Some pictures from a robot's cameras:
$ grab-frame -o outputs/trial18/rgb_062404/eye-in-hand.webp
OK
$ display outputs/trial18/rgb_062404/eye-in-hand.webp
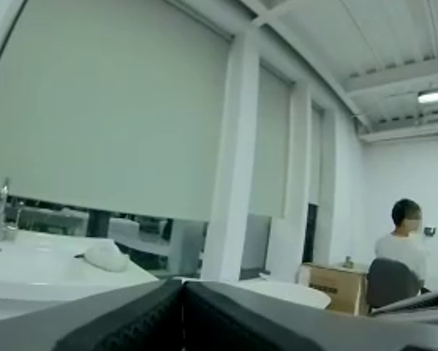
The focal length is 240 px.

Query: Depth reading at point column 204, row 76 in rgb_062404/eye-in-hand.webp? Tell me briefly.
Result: Maybe 1.73 m.
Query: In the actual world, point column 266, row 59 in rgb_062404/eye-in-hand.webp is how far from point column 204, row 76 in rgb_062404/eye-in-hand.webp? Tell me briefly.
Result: Close to 0.88 m.
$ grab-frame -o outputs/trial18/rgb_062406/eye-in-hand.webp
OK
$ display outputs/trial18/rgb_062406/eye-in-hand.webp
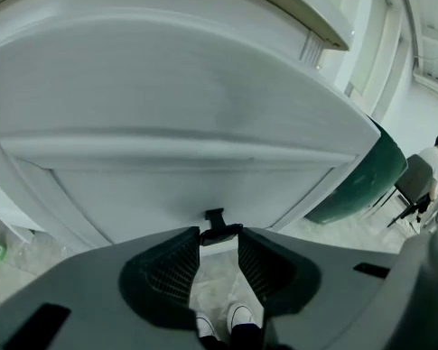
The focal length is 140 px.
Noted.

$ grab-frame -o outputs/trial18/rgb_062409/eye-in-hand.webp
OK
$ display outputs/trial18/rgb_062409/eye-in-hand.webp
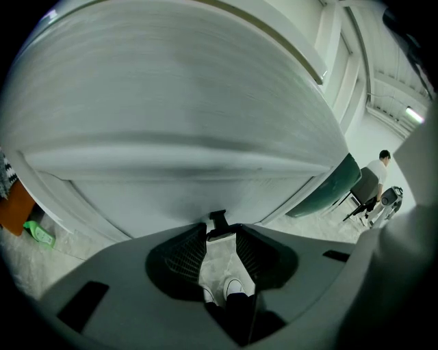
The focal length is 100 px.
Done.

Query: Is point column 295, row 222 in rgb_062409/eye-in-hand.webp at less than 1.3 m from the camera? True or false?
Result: True
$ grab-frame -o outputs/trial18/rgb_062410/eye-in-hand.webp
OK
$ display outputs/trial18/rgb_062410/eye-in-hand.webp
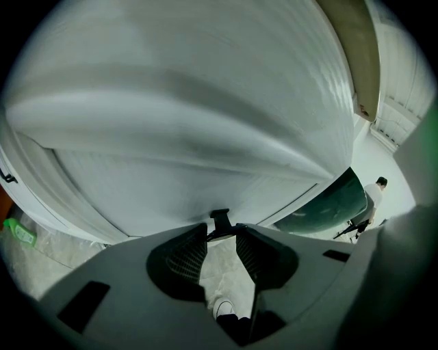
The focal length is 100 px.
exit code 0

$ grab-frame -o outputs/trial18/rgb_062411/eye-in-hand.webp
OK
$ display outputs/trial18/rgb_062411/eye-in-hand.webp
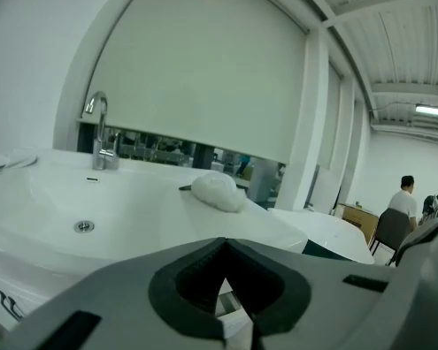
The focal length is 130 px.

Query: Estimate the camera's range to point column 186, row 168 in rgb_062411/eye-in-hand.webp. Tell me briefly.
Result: 0.59 m or so.
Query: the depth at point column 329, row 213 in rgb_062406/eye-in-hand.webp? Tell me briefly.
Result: The depth is 0.67 m.
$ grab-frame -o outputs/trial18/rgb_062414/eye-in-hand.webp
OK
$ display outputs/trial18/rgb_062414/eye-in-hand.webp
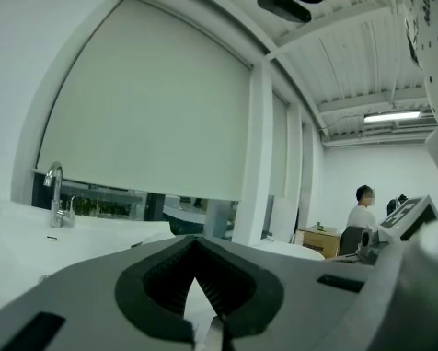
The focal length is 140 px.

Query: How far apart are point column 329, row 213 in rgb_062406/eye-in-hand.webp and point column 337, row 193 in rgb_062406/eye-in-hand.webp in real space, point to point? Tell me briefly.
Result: They're about 0.18 m apart.
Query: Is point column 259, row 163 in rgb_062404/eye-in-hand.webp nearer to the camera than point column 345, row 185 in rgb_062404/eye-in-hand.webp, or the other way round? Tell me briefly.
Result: point column 259, row 163 in rgb_062404/eye-in-hand.webp
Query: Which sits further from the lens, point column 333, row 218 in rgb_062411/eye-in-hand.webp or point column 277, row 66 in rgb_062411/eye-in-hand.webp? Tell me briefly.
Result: Point column 333, row 218 in rgb_062411/eye-in-hand.webp is the farther one.
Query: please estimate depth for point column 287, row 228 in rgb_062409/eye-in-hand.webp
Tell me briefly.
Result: 0.69 m or so.
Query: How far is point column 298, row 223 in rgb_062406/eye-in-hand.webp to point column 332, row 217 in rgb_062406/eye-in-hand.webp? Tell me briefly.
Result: I'd say 0.21 m.
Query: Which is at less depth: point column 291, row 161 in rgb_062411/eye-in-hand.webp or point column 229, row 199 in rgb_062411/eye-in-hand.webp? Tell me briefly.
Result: Point column 229, row 199 in rgb_062411/eye-in-hand.webp sits closer.
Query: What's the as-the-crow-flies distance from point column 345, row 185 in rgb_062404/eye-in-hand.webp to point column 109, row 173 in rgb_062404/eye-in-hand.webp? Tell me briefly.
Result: Approximately 3.09 m.
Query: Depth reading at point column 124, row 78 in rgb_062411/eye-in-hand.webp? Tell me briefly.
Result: About 0.51 m from the camera.
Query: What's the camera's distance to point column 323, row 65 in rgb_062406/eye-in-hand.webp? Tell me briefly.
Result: 0.72 m, roughly.
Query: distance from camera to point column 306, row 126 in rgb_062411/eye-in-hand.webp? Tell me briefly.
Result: 1.02 m from the camera.
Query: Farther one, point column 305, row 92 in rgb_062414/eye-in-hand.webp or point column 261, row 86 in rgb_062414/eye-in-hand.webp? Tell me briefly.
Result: Point column 305, row 92 in rgb_062414/eye-in-hand.webp is deeper.
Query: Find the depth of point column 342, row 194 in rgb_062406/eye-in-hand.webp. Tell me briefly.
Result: The depth is 0.54 m.
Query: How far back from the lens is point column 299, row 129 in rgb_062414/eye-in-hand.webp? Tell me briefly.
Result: Estimated at 2.00 m.
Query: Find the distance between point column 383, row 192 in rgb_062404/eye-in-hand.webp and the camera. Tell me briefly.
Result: I'd say 3.66 m.
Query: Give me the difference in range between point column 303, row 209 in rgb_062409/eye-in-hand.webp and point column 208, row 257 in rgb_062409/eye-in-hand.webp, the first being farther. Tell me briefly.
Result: My estimate is 0.22 m.
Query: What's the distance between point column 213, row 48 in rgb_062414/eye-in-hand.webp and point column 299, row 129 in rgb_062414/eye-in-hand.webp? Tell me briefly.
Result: Just about 1.67 m.
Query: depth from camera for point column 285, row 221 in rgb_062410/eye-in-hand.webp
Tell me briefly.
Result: It's about 0.68 m away.
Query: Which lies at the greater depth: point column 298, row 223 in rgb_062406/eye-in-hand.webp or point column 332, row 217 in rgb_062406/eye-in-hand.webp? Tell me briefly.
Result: Point column 298, row 223 in rgb_062406/eye-in-hand.webp is more distant.
